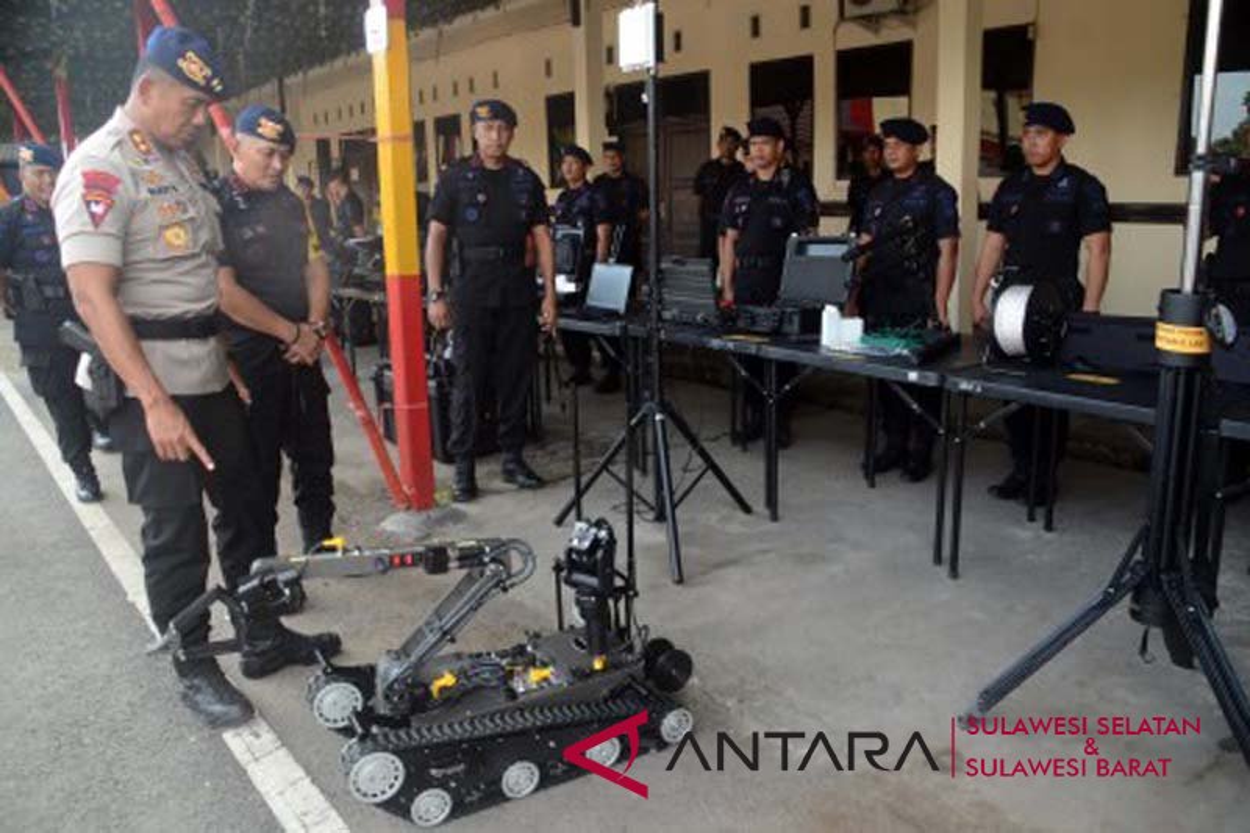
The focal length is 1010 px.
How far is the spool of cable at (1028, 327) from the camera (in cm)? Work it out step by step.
Endpoints: (1028, 284), (1028, 361)
Real size ≈ 28.1 cm
Size in the image = 361 - 284 = 77 px
Depth = focal length · real size / size in the image = 1010 · 28.1 / 77 = 368.6 cm
